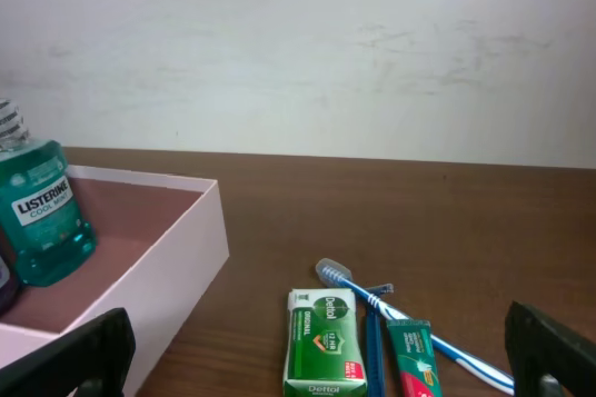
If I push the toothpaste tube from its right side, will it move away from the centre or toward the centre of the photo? Toward the centre
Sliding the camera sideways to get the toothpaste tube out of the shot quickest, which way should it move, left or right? Left
